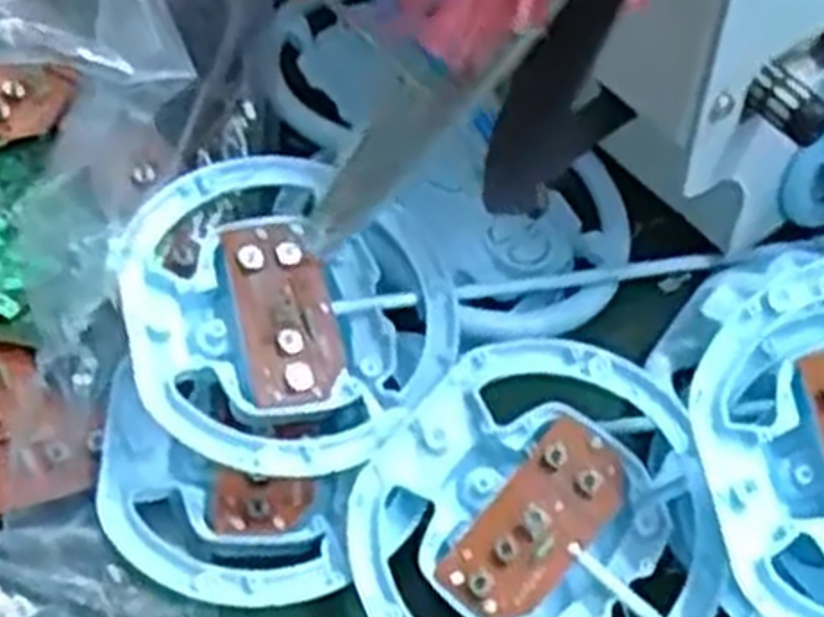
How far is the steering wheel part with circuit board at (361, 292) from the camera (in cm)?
41.0
